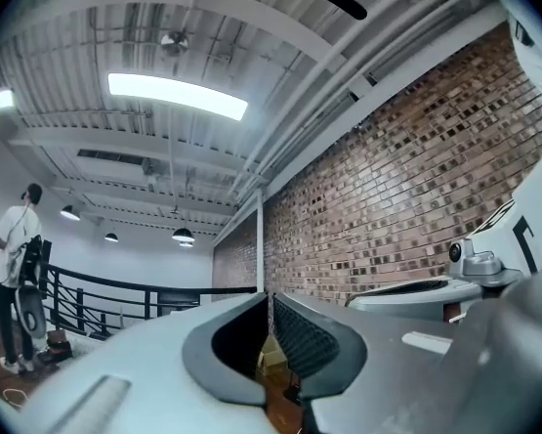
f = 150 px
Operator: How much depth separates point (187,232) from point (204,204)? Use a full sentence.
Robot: Along the optical axis, point (204,204) is offset behind point (187,232) by 0.70 m.
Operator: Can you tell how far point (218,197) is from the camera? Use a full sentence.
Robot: Along the camera's viewing axis, point (218,197) is 3.70 m out.
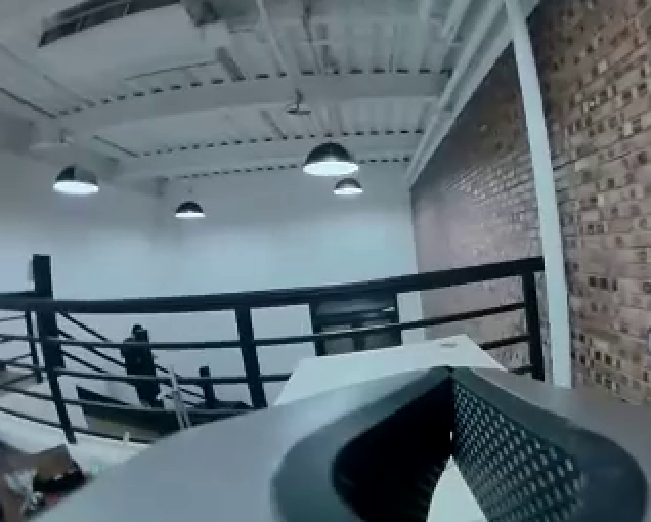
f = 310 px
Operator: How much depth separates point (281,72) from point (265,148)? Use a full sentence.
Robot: Along the optical axis, point (265,148) is offset behind point (281,72) by 2.15 m.
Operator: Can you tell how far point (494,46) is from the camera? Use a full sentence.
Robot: Along the camera's viewing axis, point (494,46) is 1.64 m out.
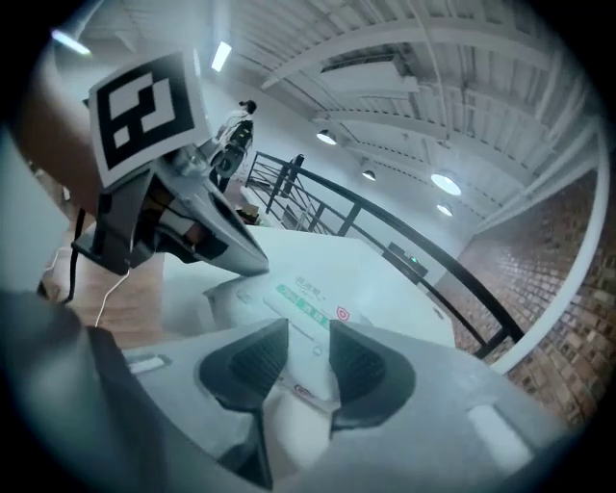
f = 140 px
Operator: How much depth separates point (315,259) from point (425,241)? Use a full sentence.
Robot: Along the optical axis, point (425,241) is offset behind point (315,259) by 0.43 m.
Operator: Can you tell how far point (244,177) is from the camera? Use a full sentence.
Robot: Along the camera's viewing axis, point (244,177) is 4.04 m out.
